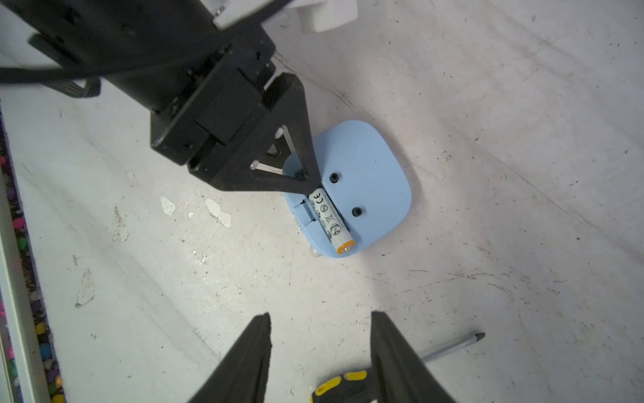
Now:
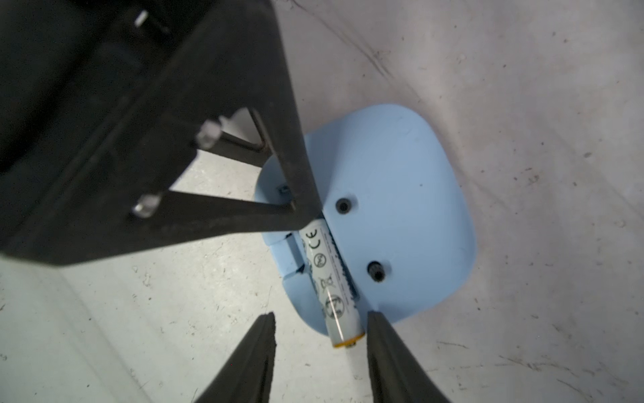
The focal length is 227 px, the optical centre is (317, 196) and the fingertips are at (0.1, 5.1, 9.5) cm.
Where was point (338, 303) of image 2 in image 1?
[337, 227]
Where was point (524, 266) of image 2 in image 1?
[453, 212]
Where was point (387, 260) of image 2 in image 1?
[363, 206]
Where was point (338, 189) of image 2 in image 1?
[329, 169]
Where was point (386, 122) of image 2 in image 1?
[353, 130]
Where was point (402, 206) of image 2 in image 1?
[367, 175]
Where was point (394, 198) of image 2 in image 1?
[362, 171]
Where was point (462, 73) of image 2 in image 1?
[396, 100]
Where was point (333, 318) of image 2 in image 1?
[335, 235]
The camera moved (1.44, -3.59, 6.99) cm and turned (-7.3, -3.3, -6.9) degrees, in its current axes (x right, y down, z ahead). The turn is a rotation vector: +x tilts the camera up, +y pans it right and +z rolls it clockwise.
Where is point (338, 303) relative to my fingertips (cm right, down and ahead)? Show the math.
Same point in image 1: (337, 227)
Lens distortion: small
With the camera's turn undone = (337, 227) rotated by (7.3, 3.3, 6.9) degrees = (348, 201)
Parallax in y = 201 - 303 = -102 px
Pixels from centre = 201 - 196 = 5 px
Depth = (focal length × move down - pixels from centre × move ahead) / parallax = (227 × (-3.59) - 5 × 6.99) / (-102) = (-814.93 - 34.95) / (-102) = -849.88 / (-102) = 8.3 cm
Right of the camera ≈ 0.8 cm
Down from the camera ≈ 3.7 cm
Offset = (right, down, depth) - fingertips = (0.8, 3.7, 8.3) - (0.1, 5.1, 9.5) = (0.7, -1.4, -1.2) cm
Between the fingers? maybe
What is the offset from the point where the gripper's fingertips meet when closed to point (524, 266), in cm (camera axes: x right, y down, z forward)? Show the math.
Same point in image 1: (453, 212)
Lens distortion: small
With the camera's turn undone = (453, 212) rotated by (7.3, 3.3, 6.9) degrees = (469, 201)
Parallax in y = 201 - 266 = -65 px
Pixels from centre = 201 - 196 = 5 px
Depth = (focal length × move down - pixels from centre × move ahead) / parallax = (227 × (-3.59) - 5 × 6.99) / (-65) = (-814.93 - 34.95) / (-65) = -849.88 / (-65) = 13.1 cm
Right of the camera ≈ 12.0 cm
Down from the camera ≈ 3.8 cm
Offset = (right, down, depth) - fingertips = (12.0, 3.8, 13.1) - (0.1, 5.1, 9.5) = (11.9, -1.3, 3.6) cm
Between the fingers? no
